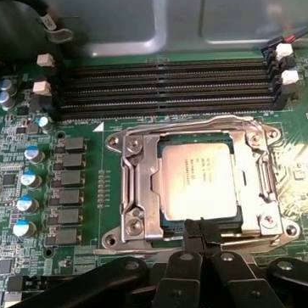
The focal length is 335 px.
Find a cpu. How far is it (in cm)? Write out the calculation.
Position in the image: (198, 178)
Edges: (159, 182), (232, 180)
Size in the image = √((232 − 159)² + (182 − 180)²) = 73 px
True size ≈ 4.0 cm
Distance from the camera = focal length × true size / size in the image = 335 × 4.0 / 73 = 18.4 cm
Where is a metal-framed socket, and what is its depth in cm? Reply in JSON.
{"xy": [135, 183], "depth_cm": 18.4}
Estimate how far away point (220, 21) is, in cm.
20.6
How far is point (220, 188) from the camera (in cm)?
18.0
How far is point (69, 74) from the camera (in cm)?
21.6
